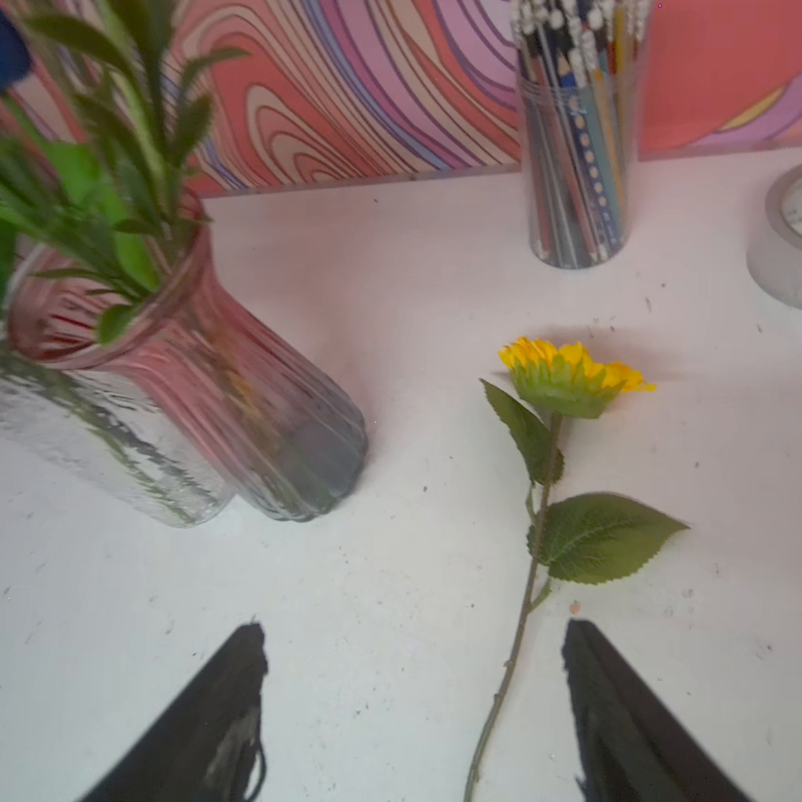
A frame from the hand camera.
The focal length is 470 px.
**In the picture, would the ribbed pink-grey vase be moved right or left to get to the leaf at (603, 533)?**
right

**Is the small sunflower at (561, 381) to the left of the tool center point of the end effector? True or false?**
false

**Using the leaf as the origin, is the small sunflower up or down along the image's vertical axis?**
up

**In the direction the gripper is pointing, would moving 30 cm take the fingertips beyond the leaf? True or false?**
true

